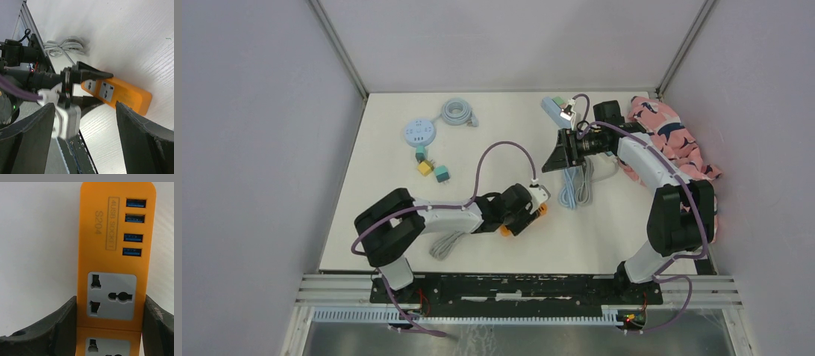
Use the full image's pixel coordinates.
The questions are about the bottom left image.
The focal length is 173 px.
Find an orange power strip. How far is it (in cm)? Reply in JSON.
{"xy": [116, 228], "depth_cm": 11.0}
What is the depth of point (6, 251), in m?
0.153
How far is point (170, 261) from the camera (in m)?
0.143
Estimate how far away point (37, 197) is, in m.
0.141
